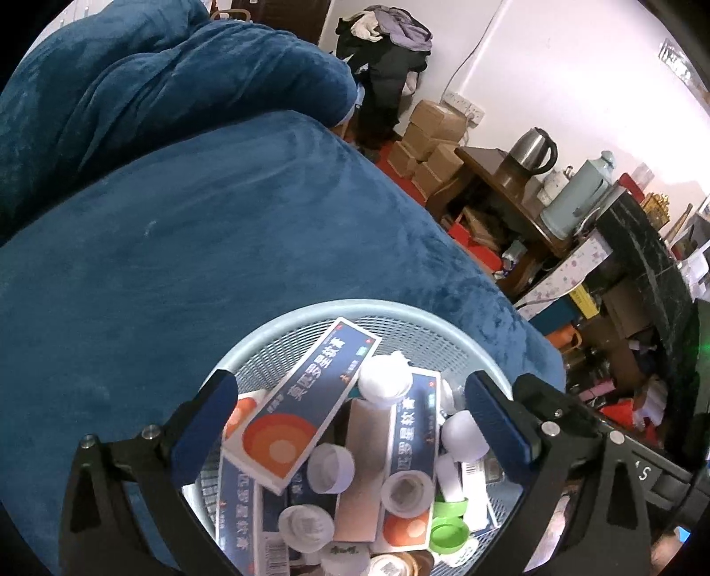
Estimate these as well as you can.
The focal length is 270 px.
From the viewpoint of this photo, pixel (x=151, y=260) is 27cm away.
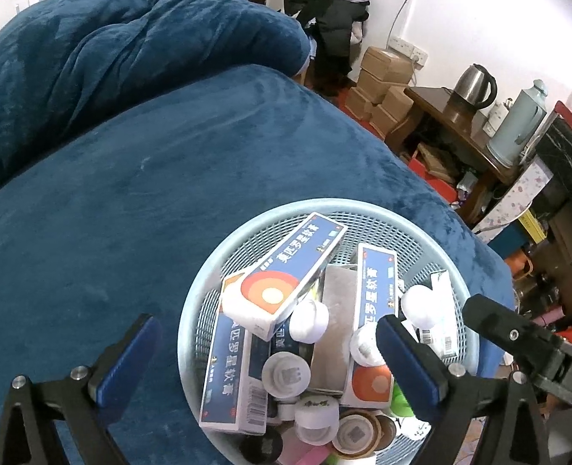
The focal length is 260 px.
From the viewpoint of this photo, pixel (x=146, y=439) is 17cm away.
